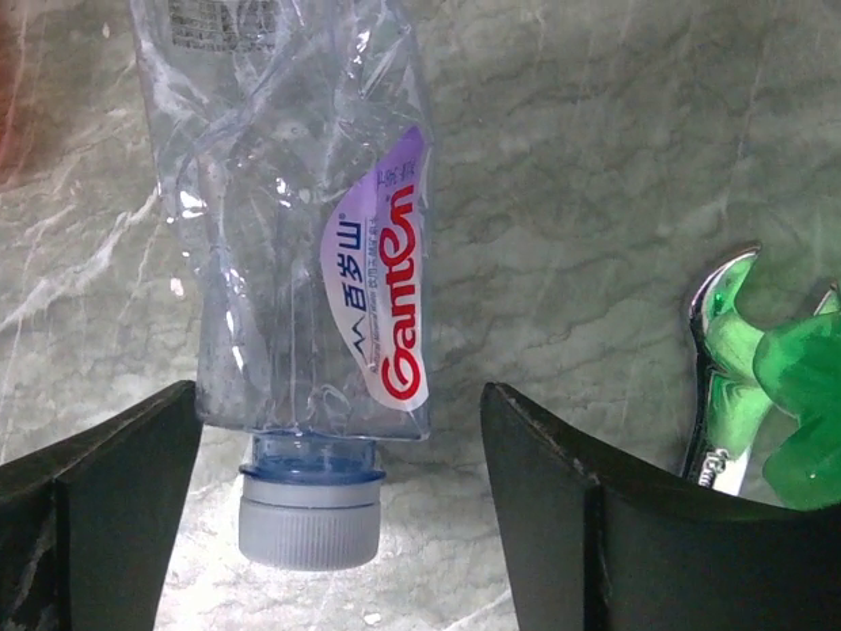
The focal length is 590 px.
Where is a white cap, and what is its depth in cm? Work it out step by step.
Pixel: (308, 525)
Opposite edges: (239, 521), (378, 526)
Span in the image = sqrt((378 - 239)^2 + (526 - 521)^2) = 139 px
Actual span: about 3.0 cm
Depth = focal length * actual span / span in the image = 590 * 3.0 / 139 = 12.7 cm
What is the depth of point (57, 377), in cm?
17.6
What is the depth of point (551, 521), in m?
0.09
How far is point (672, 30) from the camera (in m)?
0.14
